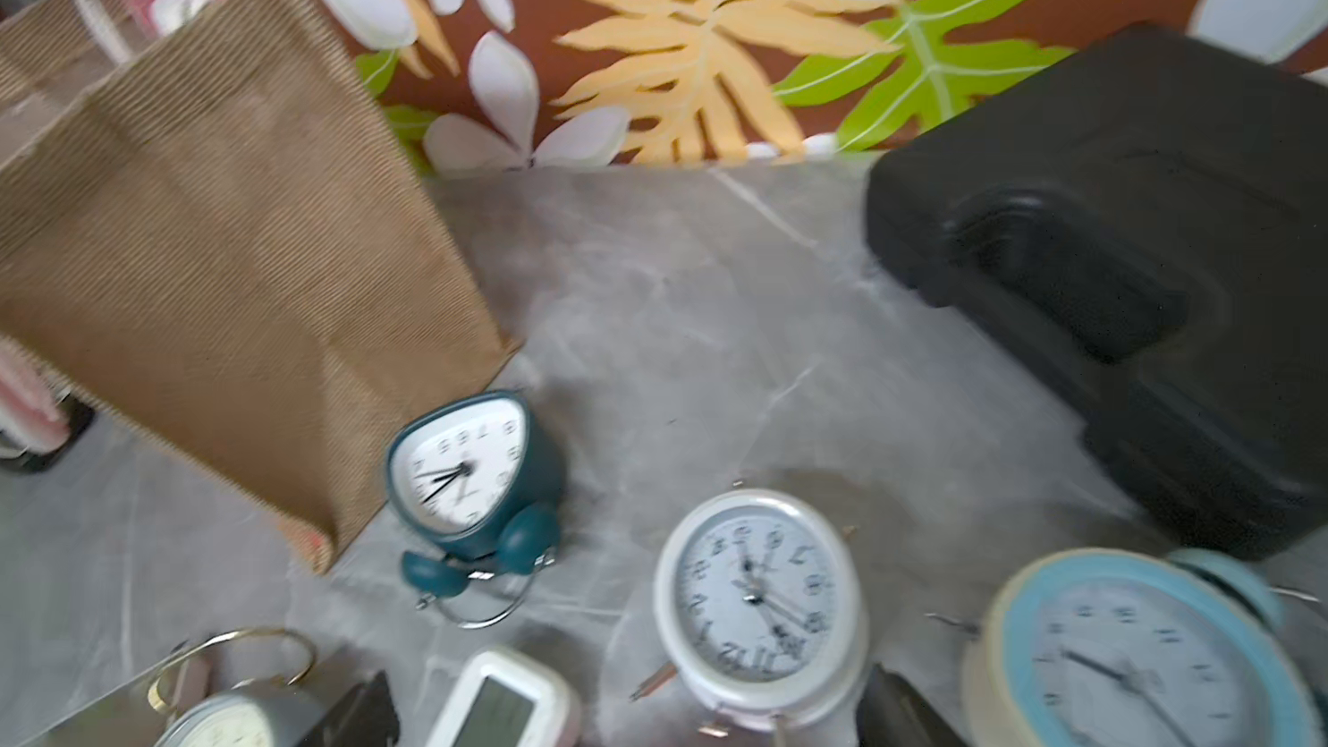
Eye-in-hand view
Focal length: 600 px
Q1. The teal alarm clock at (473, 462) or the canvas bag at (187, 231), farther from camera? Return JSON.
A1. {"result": "teal alarm clock"}

